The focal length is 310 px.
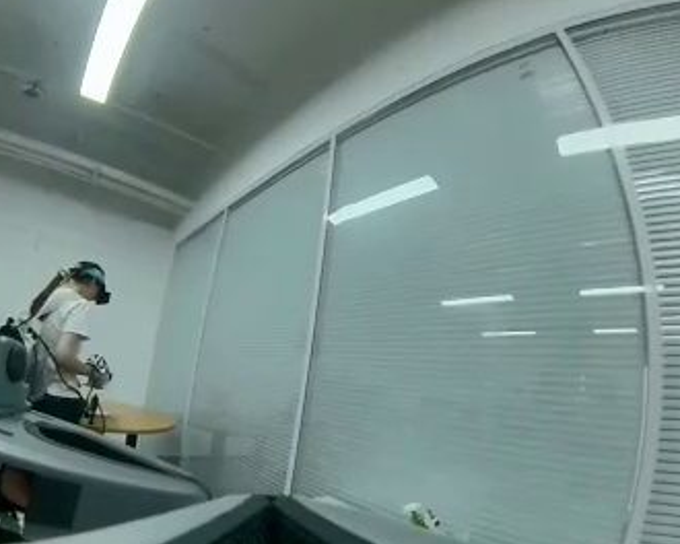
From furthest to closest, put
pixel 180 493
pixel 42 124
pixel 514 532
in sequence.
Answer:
pixel 42 124 → pixel 514 532 → pixel 180 493

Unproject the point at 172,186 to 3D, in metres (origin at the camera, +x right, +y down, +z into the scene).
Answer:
(-1.741, -0.985, 3.071)

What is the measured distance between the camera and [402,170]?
1.274 m

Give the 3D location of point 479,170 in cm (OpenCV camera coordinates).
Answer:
(46.2, -34.5, 104.3)

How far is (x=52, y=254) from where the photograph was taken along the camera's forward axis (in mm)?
2096

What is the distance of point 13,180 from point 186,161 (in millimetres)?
1758

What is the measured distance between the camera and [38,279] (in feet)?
6.433

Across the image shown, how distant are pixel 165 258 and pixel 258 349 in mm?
2034

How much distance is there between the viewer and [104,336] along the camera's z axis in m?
2.291

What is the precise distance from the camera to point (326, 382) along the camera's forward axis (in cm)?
114.8

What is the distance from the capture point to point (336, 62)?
1.956 meters

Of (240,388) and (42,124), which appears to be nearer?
(240,388)

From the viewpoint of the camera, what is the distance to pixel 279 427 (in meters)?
1.211

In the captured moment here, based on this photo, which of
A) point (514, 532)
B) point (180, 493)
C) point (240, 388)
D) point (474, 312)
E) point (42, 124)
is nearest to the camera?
point (180, 493)

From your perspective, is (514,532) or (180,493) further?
(514,532)

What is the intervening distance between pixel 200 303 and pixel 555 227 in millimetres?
2095

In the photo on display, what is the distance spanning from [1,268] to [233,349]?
2.288 meters

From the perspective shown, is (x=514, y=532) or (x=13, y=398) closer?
(x=13, y=398)

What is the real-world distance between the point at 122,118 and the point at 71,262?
149.4 centimetres

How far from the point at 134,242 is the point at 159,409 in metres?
1.659

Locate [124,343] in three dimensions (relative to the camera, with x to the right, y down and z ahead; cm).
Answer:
(-199.5, 59.9, 242.2)

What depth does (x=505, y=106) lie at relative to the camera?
104.9 cm

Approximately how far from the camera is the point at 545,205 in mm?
859
